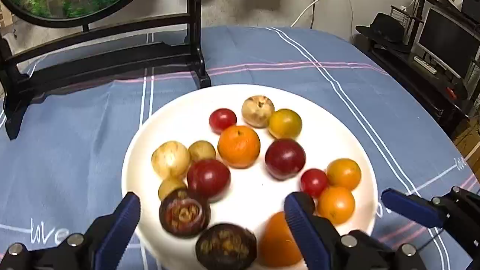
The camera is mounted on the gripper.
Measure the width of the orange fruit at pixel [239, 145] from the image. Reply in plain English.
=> I'd estimate 43 millimeters.
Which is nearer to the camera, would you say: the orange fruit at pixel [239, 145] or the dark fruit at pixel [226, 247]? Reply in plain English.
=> The dark fruit is closer.
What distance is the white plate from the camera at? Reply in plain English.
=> I'd estimate 212 millimeters.
